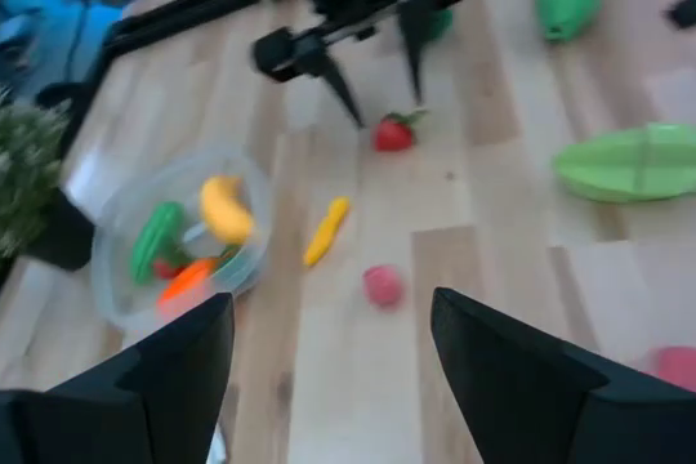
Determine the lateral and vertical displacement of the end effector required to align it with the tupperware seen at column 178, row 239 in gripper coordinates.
121mm to the left and 86mm down
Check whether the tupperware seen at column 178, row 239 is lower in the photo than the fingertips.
no
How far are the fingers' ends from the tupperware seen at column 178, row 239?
roughly 321mm
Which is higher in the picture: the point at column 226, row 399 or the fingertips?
the fingertips
